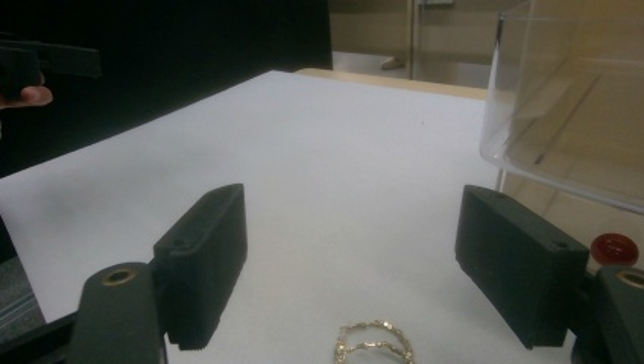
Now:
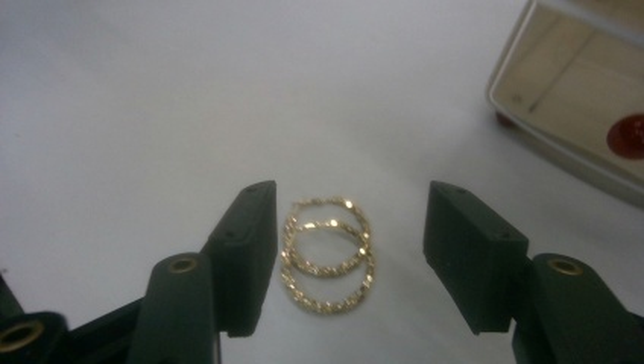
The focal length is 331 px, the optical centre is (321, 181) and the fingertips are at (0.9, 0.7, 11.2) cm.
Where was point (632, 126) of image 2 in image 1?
[606, 243]
